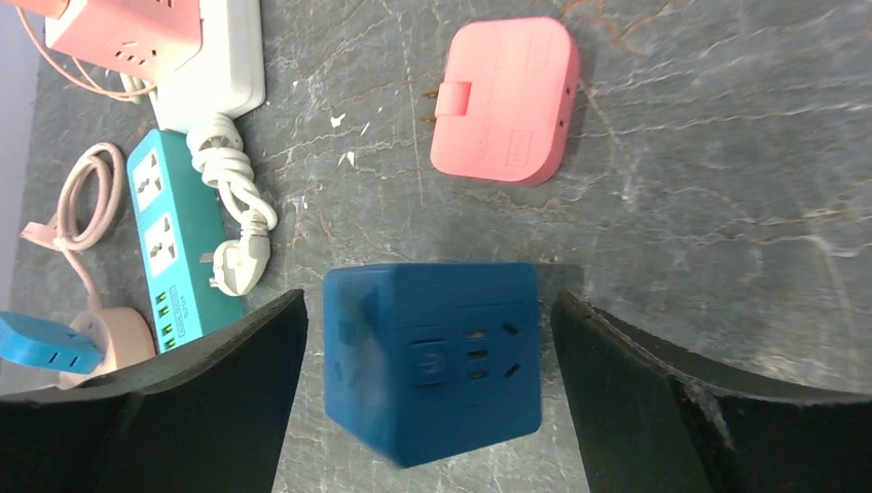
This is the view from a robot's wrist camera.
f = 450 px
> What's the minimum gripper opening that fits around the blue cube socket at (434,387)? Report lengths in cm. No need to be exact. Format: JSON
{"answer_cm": 8}
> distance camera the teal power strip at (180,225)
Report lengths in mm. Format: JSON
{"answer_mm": 276}
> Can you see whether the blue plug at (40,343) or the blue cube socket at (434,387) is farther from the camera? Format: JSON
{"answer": "blue plug"}
